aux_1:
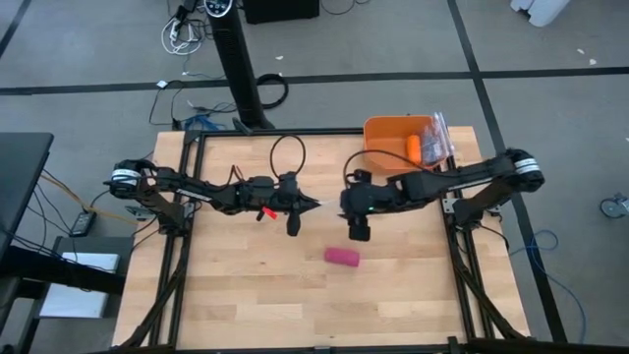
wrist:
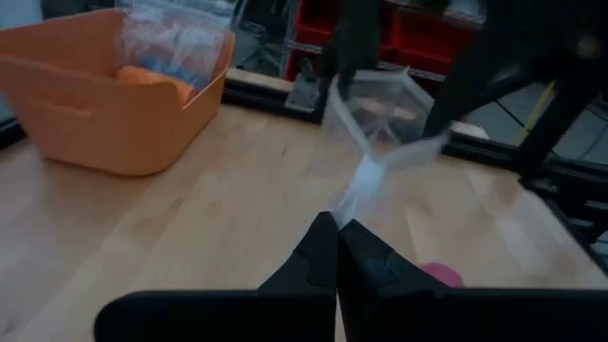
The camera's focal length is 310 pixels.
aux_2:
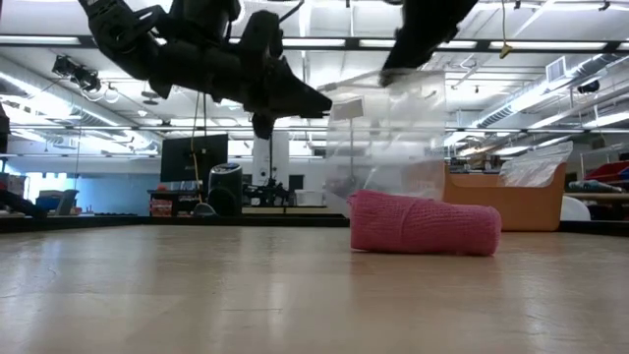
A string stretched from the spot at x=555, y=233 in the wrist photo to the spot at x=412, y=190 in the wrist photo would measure 20.6 centimetres.
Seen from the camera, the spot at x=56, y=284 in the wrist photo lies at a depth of 23.4 centimetres.
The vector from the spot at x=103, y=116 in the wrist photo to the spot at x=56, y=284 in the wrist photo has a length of 14.8 centimetres.
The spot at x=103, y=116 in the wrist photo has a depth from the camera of 28.4 centimetres.
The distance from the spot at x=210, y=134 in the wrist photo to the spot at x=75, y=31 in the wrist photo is 20.5 centimetres.
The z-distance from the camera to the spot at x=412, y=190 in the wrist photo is 44.1 centimetres.
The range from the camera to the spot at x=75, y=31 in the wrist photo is 38.4 centimetres.
